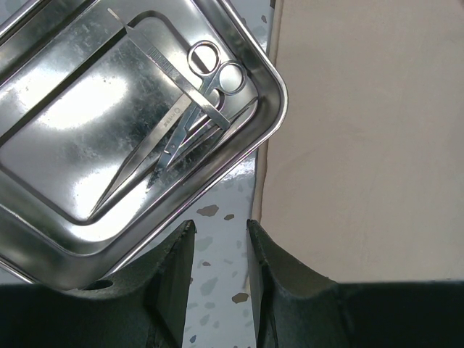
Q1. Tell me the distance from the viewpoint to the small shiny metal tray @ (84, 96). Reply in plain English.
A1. Its depth is about 0.216 meters.

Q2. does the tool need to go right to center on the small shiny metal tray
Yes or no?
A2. no

